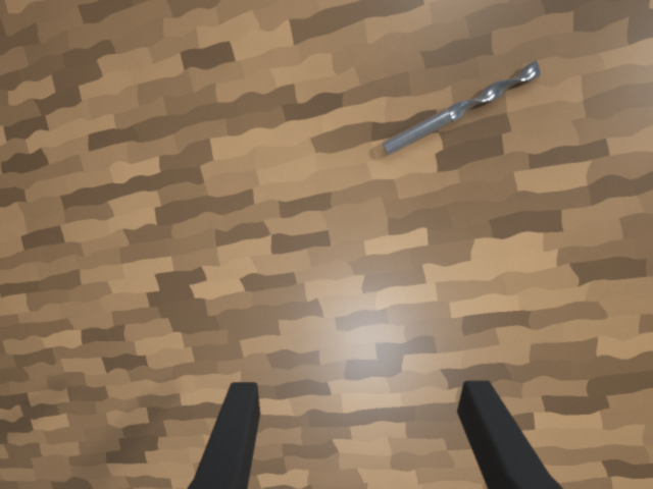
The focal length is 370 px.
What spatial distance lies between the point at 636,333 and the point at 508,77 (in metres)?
0.151

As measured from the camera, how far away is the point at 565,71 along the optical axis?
184 mm

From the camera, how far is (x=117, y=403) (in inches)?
10.51

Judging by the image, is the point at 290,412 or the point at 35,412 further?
the point at 35,412

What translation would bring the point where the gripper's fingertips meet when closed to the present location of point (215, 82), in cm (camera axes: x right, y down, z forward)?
(-7.3, -13.4, 12.6)

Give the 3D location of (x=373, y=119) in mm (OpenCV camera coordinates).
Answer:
(26, -69, 204)

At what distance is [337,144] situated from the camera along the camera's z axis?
0.210m

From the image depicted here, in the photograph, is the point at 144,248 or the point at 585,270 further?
the point at 144,248

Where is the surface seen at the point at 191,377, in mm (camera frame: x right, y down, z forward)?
(-92, 91, 252)

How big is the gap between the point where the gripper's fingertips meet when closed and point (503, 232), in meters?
0.148

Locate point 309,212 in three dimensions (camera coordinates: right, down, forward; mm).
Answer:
(-10, -19, 219)

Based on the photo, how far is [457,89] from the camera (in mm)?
194

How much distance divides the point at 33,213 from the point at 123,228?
7.1 centimetres

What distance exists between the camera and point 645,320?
0.639 ft

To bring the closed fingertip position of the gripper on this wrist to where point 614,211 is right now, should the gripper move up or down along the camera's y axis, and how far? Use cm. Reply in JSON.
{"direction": "up", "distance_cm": 5.5}

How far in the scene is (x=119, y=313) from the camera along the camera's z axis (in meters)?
0.254

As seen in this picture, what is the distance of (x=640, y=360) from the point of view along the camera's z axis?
198mm

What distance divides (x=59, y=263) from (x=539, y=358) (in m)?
0.314

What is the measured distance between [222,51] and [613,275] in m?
0.248

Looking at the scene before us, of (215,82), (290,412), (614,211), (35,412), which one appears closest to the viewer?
(614,211)

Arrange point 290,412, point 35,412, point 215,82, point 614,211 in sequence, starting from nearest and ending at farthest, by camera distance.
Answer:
point 614,211, point 215,82, point 290,412, point 35,412

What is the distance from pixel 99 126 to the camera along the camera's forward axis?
0.235 meters

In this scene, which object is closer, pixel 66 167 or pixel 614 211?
pixel 614 211

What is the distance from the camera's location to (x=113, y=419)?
10.62 inches

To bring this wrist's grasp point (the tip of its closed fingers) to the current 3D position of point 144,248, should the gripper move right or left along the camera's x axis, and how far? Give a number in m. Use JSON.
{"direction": "left", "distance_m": 0.128}

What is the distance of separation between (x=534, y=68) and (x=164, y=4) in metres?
0.207

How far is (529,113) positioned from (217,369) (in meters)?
0.240
